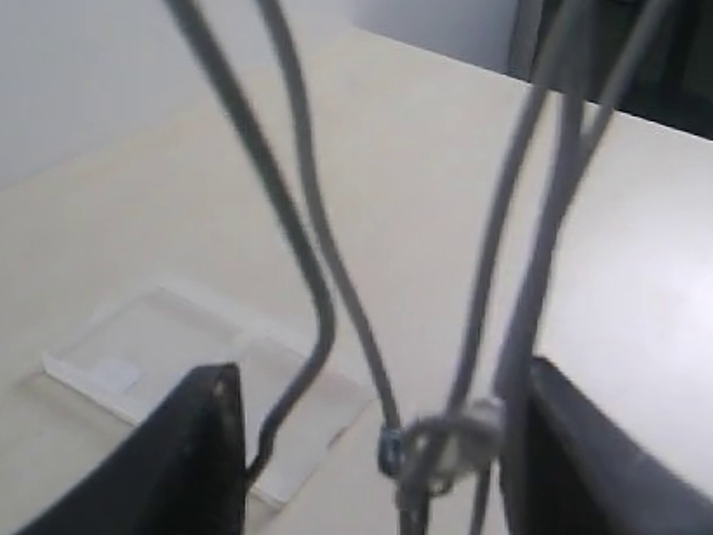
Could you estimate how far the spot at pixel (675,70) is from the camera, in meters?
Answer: 2.758 meters
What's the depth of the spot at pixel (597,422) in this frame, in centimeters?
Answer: 9.7 centimeters
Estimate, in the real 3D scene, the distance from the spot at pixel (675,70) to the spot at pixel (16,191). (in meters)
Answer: 2.502 meters
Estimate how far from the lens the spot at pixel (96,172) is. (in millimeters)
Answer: 752 millimeters
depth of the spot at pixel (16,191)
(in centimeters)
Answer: 71.7 centimeters
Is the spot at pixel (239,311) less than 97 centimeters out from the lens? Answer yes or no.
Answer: Yes
